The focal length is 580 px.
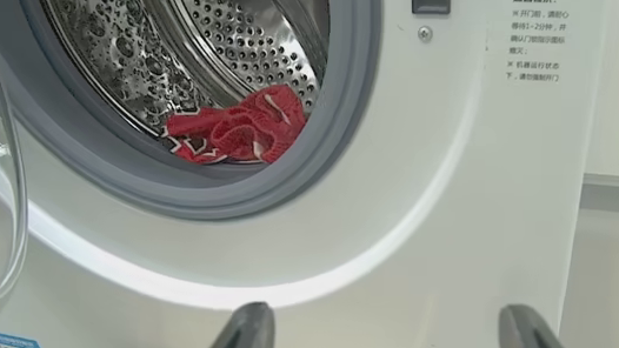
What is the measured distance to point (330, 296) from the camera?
1.306ft

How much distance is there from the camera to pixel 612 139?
82.5 centimetres

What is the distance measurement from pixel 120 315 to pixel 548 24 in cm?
38.6

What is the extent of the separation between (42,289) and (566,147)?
42.7 cm

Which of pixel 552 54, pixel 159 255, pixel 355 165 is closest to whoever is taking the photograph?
pixel 552 54

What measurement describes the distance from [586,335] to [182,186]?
0.501m

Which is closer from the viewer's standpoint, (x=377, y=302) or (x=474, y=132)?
(x=474, y=132)

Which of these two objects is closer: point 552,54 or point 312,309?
point 552,54

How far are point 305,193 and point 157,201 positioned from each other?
0.384ft

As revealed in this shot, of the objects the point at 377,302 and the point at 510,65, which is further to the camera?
the point at 377,302

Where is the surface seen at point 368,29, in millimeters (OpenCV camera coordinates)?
(32, -75, 322)

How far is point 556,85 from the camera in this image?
287mm

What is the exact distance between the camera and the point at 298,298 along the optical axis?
1.352 ft

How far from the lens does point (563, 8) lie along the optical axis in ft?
0.889

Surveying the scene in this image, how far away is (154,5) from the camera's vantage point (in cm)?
70.1

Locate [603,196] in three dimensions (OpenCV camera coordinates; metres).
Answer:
(0.477, 0.035, 0.919)

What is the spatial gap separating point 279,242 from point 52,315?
0.240 meters

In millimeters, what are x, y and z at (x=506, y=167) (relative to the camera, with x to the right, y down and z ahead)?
(107, -4, 314)

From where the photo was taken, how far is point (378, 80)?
13.23 inches

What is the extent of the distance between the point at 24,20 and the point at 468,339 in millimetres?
387

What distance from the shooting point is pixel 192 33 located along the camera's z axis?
0.719 m

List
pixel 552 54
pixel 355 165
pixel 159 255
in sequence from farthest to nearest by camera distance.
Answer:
pixel 159 255, pixel 355 165, pixel 552 54

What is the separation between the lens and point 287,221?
0.403 metres
